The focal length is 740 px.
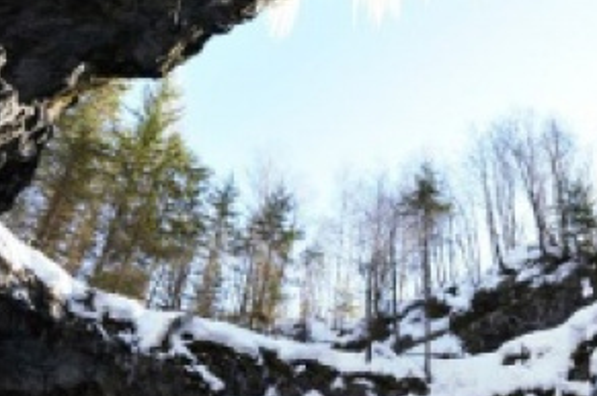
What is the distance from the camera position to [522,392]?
13572 mm

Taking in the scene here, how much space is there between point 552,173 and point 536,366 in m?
18.9

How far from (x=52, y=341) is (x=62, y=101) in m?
5.67

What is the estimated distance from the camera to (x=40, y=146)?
895 centimetres

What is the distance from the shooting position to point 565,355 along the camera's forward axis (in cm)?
1381

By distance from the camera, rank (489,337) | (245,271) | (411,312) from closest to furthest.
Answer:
(489,337)
(411,312)
(245,271)

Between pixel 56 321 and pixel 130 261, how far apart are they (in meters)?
12.5

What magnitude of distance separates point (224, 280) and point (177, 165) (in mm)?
6124

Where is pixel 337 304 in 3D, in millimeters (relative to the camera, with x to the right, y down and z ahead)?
(1980, 5196, 36084)

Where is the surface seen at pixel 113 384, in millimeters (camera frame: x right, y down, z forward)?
(-3062, 3233, 13555)

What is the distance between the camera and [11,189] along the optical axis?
9.32 metres

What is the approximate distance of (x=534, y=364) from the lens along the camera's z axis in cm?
1411

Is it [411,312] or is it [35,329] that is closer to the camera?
[35,329]

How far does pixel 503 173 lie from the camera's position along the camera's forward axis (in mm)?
33138

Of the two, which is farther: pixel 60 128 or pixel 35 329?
pixel 60 128

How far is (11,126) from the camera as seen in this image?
26.9 feet

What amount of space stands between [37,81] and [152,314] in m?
7.43

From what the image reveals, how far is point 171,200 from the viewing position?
1080 inches

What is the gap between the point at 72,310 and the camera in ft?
43.4

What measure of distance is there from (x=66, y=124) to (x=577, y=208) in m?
18.3

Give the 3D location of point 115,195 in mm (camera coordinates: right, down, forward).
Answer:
(-5698, -17, 25822)

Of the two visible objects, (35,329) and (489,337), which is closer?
(35,329)

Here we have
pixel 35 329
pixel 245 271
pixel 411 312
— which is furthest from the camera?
pixel 245 271
